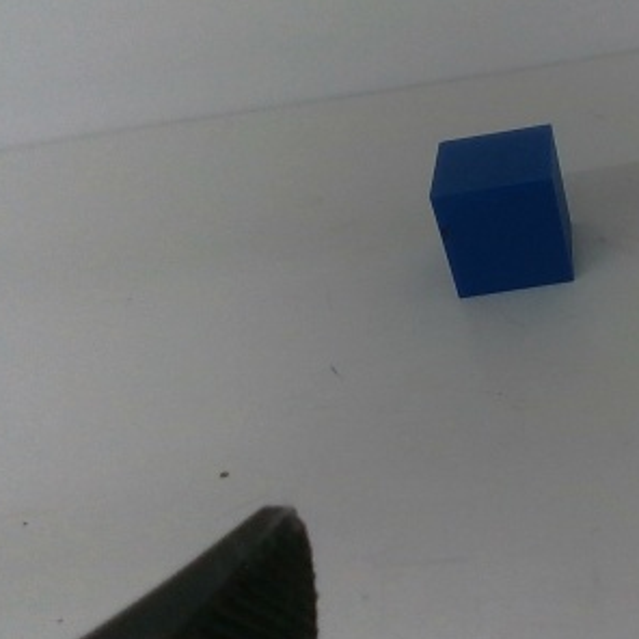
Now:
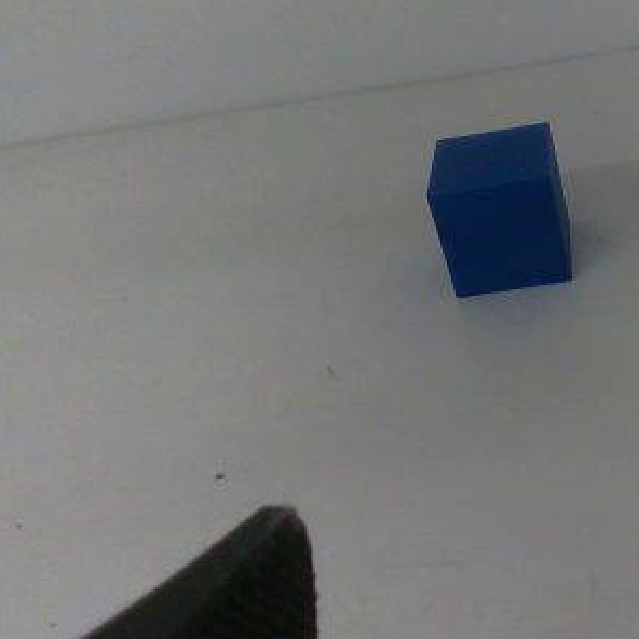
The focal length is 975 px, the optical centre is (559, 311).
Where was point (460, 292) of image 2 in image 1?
[463, 292]
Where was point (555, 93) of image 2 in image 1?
[557, 96]
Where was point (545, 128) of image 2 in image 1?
[546, 130]
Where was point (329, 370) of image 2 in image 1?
[332, 370]
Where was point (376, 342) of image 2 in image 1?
[379, 342]
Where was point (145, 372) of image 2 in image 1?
[150, 372]
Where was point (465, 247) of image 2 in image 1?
[467, 247]
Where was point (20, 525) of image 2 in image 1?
[25, 524]
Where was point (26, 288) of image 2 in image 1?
[31, 288]
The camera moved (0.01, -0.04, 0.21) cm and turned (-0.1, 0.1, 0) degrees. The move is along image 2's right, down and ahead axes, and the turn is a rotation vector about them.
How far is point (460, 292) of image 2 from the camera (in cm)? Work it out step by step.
Match in image 1: (463, 292)
Lens distortion: small
Corrected for the turn = (463, 292) rotated by (0.1, -0.1, 0) degrees = (461, 290)
Parallax in y = 290 - 292 = -2 px, too small to triangulate
Depth by eye ≈ 42.3 cm
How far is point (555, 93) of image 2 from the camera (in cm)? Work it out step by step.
Match in image 1: (557, 96)
Lens distortion: small
Corrected for the turn = (557, 96) rotated by (0.1, -0.1, 0) degrees = (555, 94)
Parallax in y = 94 - 93 = 1 px, too small to triangulate
Depth by eye ≈ 59.3 cm
